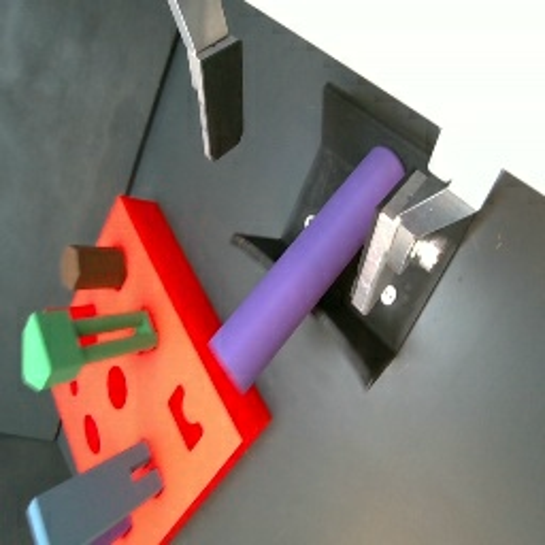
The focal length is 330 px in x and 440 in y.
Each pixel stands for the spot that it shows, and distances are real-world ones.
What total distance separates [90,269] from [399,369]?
0.279 metres

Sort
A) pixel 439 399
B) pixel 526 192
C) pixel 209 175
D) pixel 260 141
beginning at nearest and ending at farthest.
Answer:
pixel 526 192 → pixel 439 399 → pixel 260 141 → pixel 209 175

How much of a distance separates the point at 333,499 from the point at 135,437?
201 mm

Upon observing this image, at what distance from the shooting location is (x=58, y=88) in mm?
358

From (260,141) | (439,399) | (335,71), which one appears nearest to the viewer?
(439,399)

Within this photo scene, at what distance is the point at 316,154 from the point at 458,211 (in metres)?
0.191

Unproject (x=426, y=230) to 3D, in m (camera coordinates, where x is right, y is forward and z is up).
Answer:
(0.051, 0.104, 0.010)

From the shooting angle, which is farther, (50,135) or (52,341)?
(50,135)

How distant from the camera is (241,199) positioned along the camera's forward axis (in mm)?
327

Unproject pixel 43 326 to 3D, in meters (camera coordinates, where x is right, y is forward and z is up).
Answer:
(-0.163, 0.242, -0.029)

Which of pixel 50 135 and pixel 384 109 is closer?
pixel 384 109

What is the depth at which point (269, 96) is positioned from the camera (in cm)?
30.9

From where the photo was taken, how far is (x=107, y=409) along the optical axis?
14.40 inches

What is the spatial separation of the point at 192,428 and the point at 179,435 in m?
0.020

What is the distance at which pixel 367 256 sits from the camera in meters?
0.126

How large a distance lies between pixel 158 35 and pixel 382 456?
379 millimetres

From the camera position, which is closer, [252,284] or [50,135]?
[252,284]

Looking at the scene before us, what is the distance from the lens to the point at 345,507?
275mm

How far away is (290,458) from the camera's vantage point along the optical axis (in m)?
0.302

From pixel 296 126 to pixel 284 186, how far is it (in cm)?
4.0

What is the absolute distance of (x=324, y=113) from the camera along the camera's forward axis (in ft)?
0.836

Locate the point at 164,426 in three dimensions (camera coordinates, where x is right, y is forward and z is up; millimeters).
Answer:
(-96, 317, -109)

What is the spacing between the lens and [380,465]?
26.0 cm
